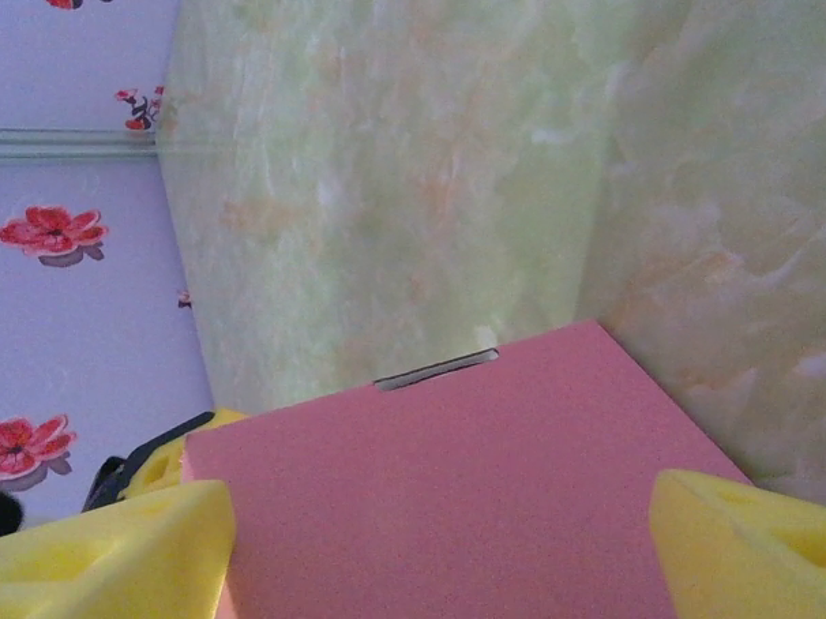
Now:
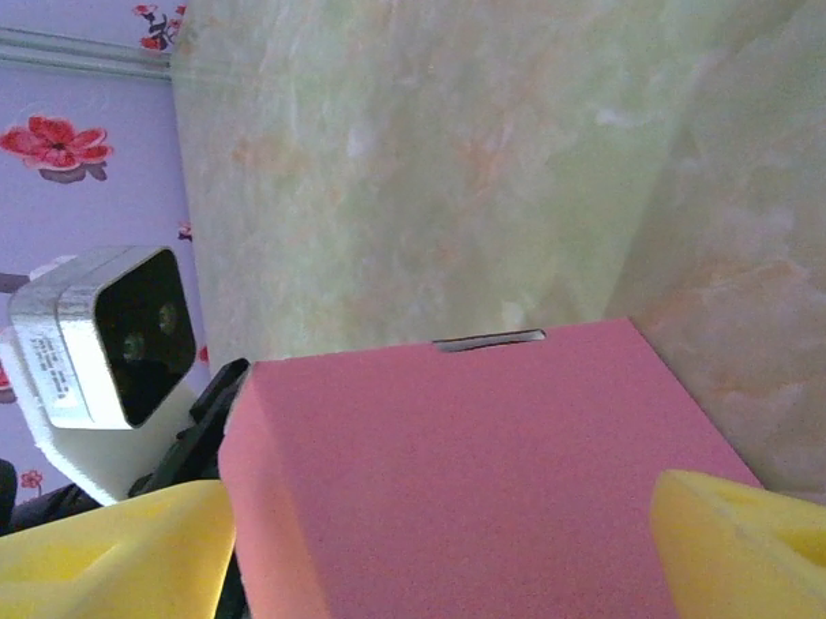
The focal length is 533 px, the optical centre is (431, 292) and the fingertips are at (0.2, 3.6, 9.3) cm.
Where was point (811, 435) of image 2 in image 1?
[773, 418]
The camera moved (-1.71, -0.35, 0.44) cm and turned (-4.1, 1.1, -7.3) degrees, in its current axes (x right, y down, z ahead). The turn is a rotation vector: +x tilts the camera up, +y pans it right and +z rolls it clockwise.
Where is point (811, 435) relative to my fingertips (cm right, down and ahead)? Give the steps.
In image 1: (773, 418)
Lens distortion: small
Corrected for the turn = (773, 418) rotated by (4.1, -1.1, 7.3) degrees = (737, 418)
Parallax in x = 737 − 811 = -74 px
Pixels from centre = 737 − 431 = 306 px
Depth = (focal length × move right − pixels from centre × move ahead) ÷ parallax = (533 × (-1.71) − 306 × 0.44) ÷ (-74) = (-911.43 − 134.64) ÷ (-74) = -1046.07 ÷ (-74) = 14.1 cm
Right of the camera ≈ 10.2 cm
Down from the camera ≈ 3.9 cm
Offset = (right, down, depth) − fingertips = (10.2, 3.9, 14.1) − (0.2, 3.6, 9.3) = (10.0, 0.3, 4.8) cm
Between the fingers? no
